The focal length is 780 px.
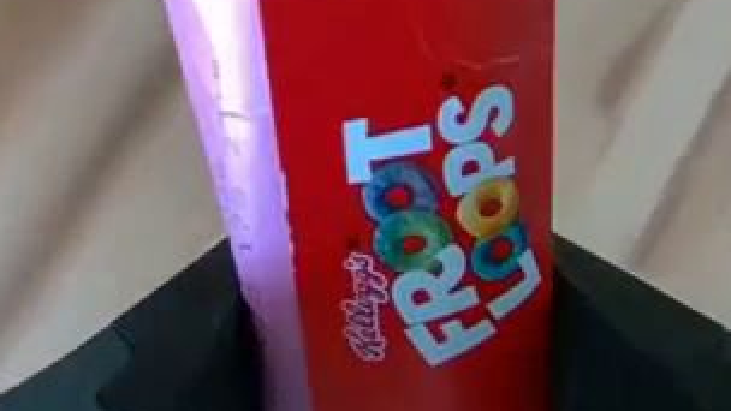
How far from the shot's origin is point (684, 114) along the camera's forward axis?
383 mm

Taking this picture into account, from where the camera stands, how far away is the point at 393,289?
7.8cm

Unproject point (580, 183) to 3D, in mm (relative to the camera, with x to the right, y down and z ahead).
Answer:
(100, -11, 371)

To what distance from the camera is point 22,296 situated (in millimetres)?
307

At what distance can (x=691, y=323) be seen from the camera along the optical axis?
80 millimetres

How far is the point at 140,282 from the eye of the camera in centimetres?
31.9

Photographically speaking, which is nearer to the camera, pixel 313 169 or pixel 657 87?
pixel 313 169

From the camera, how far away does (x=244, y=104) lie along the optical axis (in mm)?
71

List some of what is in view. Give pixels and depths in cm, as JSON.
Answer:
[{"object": "red cereal box", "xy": [385, 152], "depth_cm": 7.2}]

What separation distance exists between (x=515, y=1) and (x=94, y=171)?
27.1 centimetres

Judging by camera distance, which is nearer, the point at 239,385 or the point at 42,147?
the point at 239,385

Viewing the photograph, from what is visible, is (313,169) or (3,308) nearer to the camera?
(313,169)

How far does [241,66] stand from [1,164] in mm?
266

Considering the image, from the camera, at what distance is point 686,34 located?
37.9 cm

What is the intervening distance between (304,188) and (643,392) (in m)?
0.04

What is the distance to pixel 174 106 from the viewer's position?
316 mm

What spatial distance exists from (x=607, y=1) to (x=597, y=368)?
0.32 meters

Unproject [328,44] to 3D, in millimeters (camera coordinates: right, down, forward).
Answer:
(-3, -14, 68)
